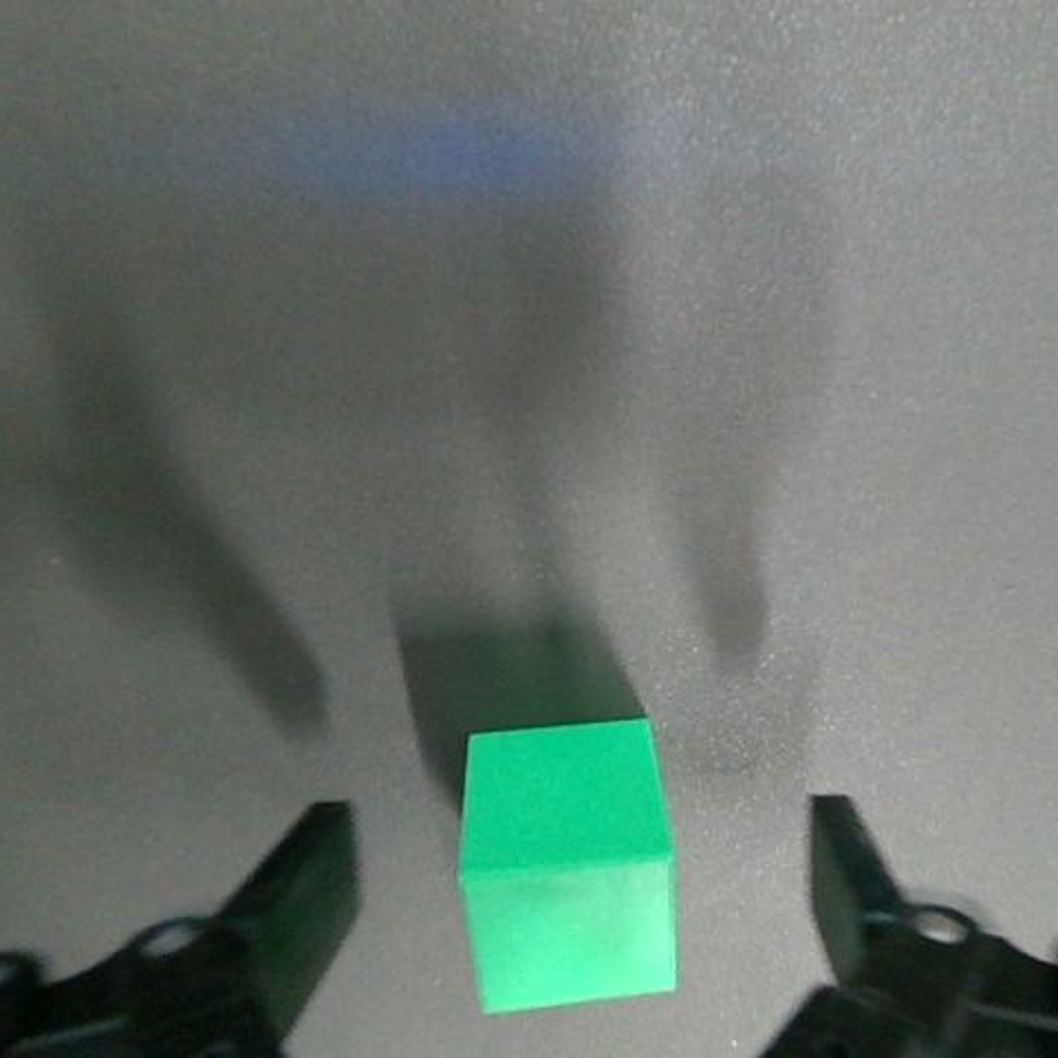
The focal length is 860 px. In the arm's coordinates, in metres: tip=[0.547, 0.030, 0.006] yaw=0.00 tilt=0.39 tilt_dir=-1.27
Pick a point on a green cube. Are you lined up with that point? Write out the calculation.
Green cube: at (569, 862)
Where the gripper would land: (585, 861)
Offset right in the image ≈ -0.003 m
Offset up in the image ≈ 0.024 m
Image right, in the arm's axes = (cos(yaw), sin(yaw)) = (cos(0.00), sin(0.00)) = (1.000, 0.000)
Image up, in the arm's axes = (-sin(yaw), cos(yaw)) = (0.000, 1.000)
Move = offset right * image right + offset up * image up = -0.003 * (1.000, 0.000) + 0.024 * (0.000, 1.000) = (-0.003, 0.024) m
New position = tip + move = (0.547, 0.030) + (-0.003, 0.024) = (0.544, 0.054) m
Distance to move = sqrt((-0.003)^2 + 0.024^2) = 0.024 m
Lined up (within 0.02 m)? 0.024 >= 0.02, so no
